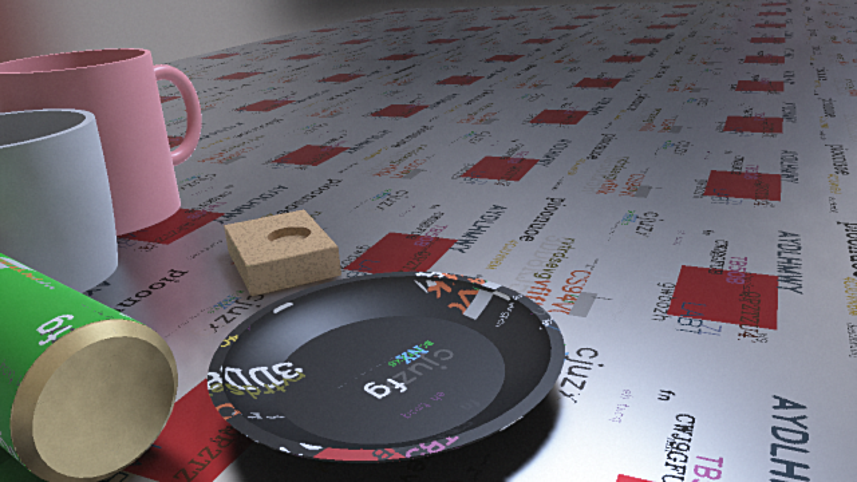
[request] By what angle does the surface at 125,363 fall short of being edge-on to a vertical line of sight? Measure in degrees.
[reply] 0
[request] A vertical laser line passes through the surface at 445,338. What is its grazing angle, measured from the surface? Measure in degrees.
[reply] 90
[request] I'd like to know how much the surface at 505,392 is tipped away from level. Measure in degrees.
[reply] 25
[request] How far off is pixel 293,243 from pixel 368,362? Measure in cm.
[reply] 10.8
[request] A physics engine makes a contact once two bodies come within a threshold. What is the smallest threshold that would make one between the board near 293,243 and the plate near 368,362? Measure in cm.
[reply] 3.5
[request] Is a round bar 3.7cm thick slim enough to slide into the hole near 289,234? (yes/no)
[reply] no
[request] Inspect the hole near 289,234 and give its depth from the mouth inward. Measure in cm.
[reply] 0.5
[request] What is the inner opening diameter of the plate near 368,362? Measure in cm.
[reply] 12.1
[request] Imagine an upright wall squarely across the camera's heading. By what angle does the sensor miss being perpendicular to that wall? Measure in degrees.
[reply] 68
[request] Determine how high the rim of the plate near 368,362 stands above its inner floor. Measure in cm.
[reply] 1.1
